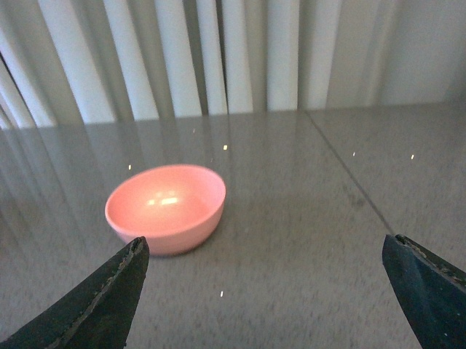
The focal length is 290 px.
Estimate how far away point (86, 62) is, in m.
0.628
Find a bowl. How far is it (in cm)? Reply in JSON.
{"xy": [166, 207], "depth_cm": 38.7}
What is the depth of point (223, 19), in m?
0.597
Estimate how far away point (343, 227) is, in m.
0.348
